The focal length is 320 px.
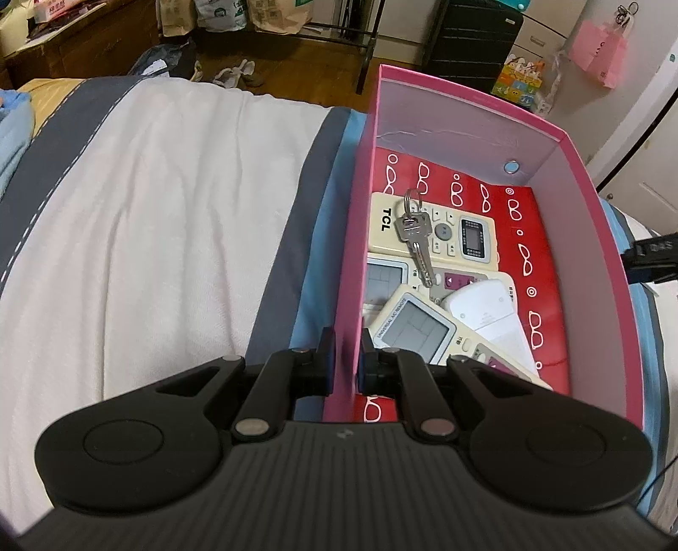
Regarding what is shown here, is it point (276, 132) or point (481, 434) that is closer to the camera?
point (481, 434)

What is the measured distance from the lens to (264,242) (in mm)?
260

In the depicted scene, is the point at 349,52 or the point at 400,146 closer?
the point at 400,146

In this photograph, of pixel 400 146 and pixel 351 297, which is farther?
pixel 400 146

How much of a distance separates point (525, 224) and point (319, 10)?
1519mm

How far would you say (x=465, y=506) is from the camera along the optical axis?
0.038 metres

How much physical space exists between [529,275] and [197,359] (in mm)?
289

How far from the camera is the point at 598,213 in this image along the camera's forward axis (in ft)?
0.675

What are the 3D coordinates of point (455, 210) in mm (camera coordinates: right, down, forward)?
(98, -47, 268)

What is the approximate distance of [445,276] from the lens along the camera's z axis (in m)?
0.240

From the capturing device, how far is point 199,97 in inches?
13.83

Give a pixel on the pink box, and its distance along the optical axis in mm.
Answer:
(593, 237), 212 mm

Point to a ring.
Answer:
(418,237)

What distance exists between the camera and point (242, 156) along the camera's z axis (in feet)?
0.999

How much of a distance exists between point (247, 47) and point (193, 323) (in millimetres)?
1528

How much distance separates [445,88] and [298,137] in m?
0.166

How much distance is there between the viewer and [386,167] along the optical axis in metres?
0.290

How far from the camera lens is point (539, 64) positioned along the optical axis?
1.192 metres

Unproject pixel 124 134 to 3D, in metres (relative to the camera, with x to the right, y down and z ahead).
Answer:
(-0.267, -0.156, 0.294)
